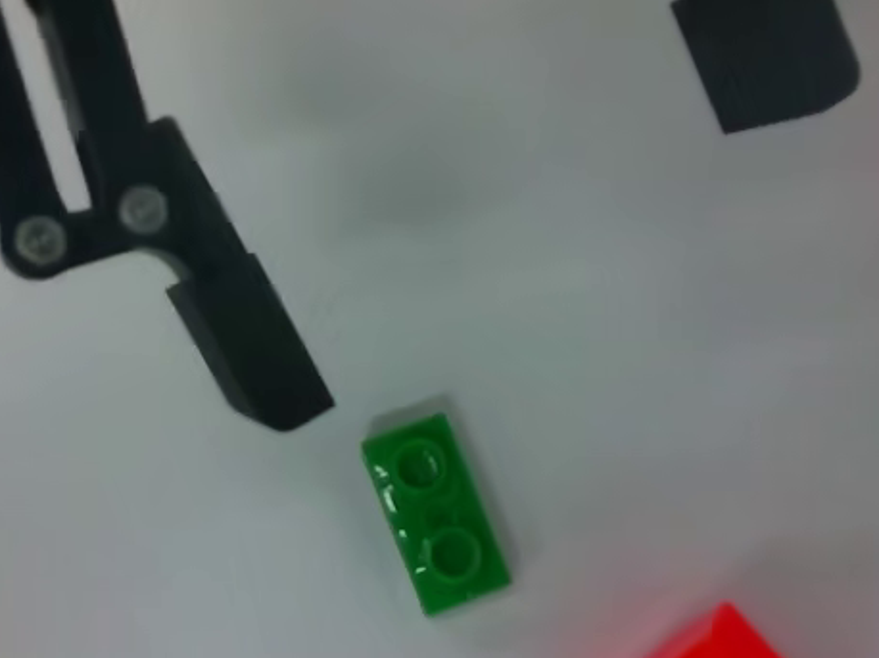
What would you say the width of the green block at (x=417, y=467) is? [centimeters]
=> 1.6 centimeters
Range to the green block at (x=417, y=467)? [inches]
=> 7.7 inches
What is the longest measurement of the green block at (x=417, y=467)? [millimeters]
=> 31 millimeters
